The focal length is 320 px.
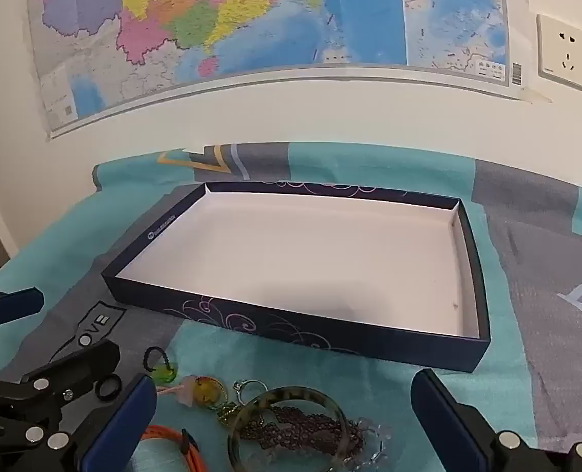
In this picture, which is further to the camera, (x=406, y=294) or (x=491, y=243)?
(x=491, y=243)

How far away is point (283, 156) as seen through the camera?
44.0 cm

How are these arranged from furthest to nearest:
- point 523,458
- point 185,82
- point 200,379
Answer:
point 185,82, point 200,379, point 523,458

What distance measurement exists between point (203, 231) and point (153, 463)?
24.5cm

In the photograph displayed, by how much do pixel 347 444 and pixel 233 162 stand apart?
42.5cm

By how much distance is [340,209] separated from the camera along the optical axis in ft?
1.097

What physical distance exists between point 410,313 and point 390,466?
0.112 meters

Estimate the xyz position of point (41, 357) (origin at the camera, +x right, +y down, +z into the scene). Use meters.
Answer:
(-0.224, 0.098, 0.197)

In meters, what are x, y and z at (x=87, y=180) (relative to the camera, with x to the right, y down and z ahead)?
(-0.485, -0.155, 0.634)

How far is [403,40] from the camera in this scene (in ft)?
1.053

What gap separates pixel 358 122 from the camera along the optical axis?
1.317ft

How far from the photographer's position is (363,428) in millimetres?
143

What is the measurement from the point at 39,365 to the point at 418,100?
507 millimetres

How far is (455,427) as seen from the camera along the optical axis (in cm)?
6.6

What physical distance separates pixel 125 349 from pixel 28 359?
0.116 m

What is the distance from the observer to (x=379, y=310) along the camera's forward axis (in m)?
0.215

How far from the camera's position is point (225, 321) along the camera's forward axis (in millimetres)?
209

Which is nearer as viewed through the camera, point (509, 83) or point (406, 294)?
point (406, 294)

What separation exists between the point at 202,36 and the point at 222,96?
10.5cm

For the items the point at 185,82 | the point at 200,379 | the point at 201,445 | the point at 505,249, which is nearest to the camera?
the point at 201,445

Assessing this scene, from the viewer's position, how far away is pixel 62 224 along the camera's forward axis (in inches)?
17.26

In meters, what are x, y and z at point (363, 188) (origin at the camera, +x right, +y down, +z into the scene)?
(0.076, -0.052, 0.323)

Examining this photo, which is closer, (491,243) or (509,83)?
(491,243)
